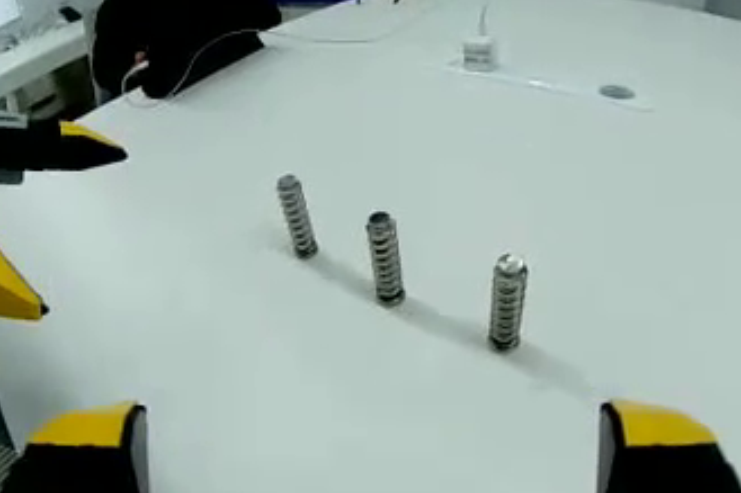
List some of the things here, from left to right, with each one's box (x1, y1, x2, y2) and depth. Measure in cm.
- metal spring: [277, 176, 318, 259], 28.7 cm
- metal spring: [367, 212, 405, 306], 24.1 cm
- white plug adapter: [462, 34, 498, 72], 54.1 cm
- metal spring: [489, 254, 529, 351], 20.1 cm

